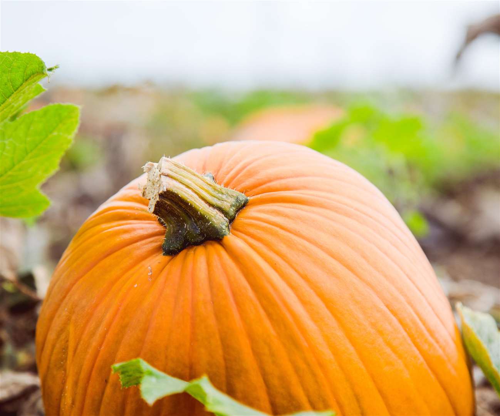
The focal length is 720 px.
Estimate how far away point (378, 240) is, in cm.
72.5
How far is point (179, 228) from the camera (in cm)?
71.6
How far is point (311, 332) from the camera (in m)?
0.683
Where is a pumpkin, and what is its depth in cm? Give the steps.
Pixel: (287, 123)
Endpoints: (234, 131), (342, 113)
Span in the image = sqrt((342 - 234)^2 + (131 - 113)^2) = 109 px
True span ≈ 27.0 cm
Depth = focal length * true span / span in the image = 720 * 27.0 / 109 = 178.3 cm
